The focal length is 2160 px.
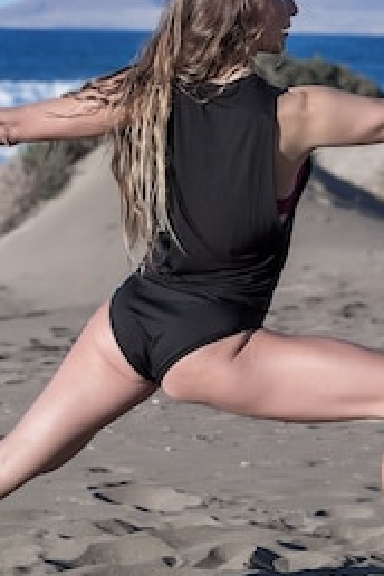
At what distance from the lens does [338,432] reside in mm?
10099

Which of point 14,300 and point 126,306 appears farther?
point 14,300

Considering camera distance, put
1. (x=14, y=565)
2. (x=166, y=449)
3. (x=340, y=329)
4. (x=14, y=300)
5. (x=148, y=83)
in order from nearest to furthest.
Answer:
(x=148, y=83) → (x=14, y=565) → (x=166, y=449) → (x=340, y=329) → (x=14, y=300)

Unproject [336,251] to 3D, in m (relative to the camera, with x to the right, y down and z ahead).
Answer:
(1.26, -0.32, 18.86)

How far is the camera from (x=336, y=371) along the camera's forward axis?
17.8 ft

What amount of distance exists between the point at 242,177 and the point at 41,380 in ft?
23.7

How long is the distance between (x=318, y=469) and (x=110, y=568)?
2417mm

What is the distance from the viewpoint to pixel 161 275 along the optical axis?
17.9 ft

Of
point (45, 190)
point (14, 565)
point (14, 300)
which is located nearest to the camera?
point (14, 565)

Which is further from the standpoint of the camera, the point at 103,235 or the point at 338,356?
the point at 103,235

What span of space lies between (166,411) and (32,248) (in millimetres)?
9681

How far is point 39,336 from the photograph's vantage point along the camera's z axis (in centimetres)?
1491

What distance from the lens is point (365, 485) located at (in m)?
8.66

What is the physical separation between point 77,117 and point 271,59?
835 inches

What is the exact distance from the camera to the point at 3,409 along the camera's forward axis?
440 inches

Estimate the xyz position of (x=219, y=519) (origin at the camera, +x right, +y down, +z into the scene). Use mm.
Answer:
(102, 846, 7888)

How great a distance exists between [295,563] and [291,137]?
213cm

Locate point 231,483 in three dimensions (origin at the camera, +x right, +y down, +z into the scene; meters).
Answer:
(0.16, 0.79, 8.74)

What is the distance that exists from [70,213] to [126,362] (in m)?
15.3

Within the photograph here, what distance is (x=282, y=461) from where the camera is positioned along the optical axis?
30.6 ft

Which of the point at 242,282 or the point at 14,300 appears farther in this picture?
the point at 14,300

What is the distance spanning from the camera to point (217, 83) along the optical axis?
5.36m

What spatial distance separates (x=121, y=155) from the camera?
5414mm
